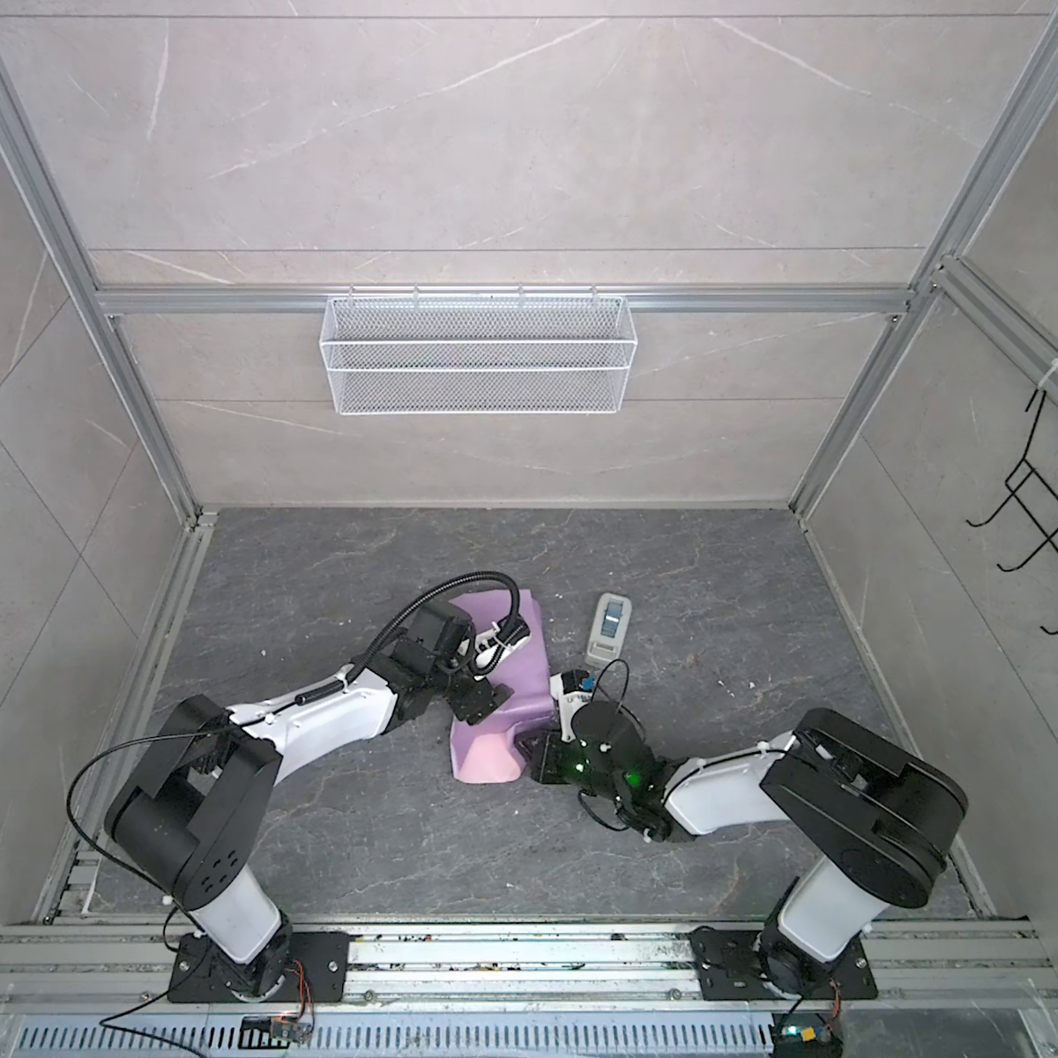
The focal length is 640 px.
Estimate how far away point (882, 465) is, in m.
1.057
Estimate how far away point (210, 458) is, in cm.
118.2
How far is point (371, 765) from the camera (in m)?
0.909
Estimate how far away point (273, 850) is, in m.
0.841
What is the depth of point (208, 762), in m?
0.512
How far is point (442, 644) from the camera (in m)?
0.722
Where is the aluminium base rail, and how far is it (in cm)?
(413, 987), 74.1 cm
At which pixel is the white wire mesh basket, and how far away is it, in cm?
(578, 361), 90.1 cm
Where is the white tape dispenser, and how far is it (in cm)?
(608, 630), 100.9 cm
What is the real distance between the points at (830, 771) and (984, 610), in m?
0.519
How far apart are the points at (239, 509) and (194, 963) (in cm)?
75.6
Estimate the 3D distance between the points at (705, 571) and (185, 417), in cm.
95.1
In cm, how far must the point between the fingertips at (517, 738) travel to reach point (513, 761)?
3.2
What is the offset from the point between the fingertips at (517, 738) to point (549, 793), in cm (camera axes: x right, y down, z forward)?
4.3, 6.8, -2.6
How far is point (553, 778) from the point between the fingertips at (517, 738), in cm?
10.6
